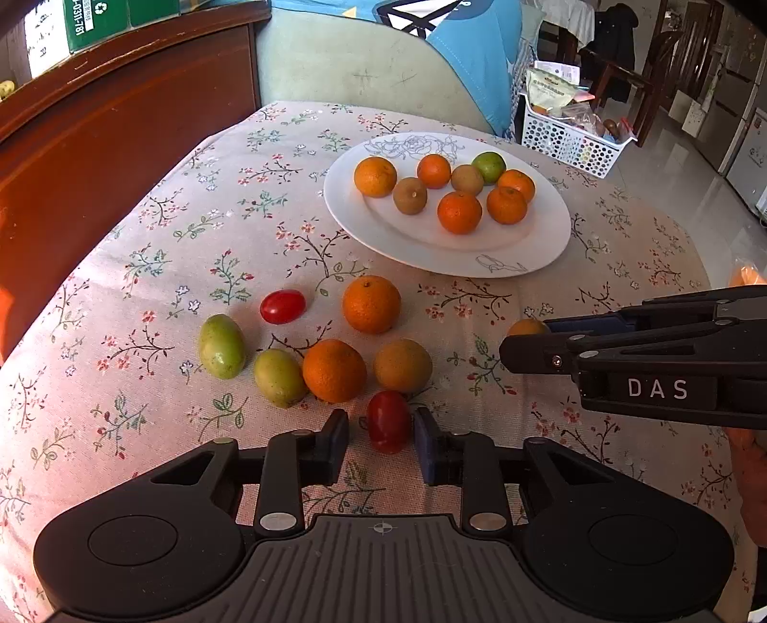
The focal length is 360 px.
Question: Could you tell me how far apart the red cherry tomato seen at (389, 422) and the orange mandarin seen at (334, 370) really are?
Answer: Roughly 3.4 cm in a straight line.

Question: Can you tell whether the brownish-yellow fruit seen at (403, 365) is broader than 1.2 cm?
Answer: Yep

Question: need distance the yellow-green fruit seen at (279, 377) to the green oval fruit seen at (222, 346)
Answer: About 3.6 cm, straight-line.

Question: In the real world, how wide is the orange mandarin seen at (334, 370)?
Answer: Probably around 2.9 cm.

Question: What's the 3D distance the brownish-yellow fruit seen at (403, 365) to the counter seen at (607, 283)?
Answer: The distance is about 19.4 cm.

